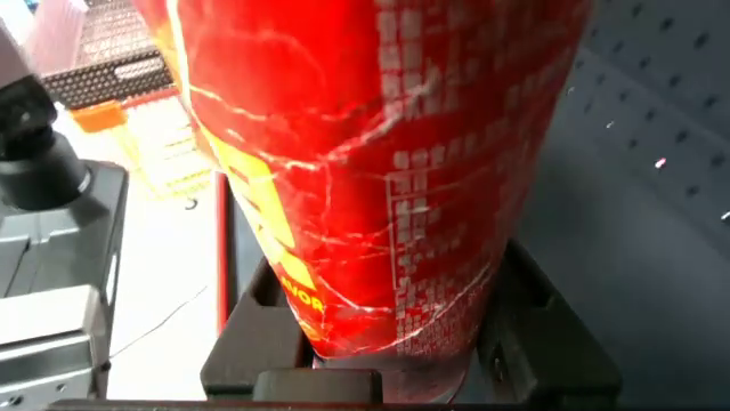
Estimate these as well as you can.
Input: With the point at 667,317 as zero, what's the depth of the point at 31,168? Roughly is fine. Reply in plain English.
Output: Estimated 0.19 meters.
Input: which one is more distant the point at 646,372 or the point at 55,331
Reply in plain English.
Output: It's the point at 55,331.
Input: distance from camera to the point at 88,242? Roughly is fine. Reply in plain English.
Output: I'd estimate 0.43 meters.
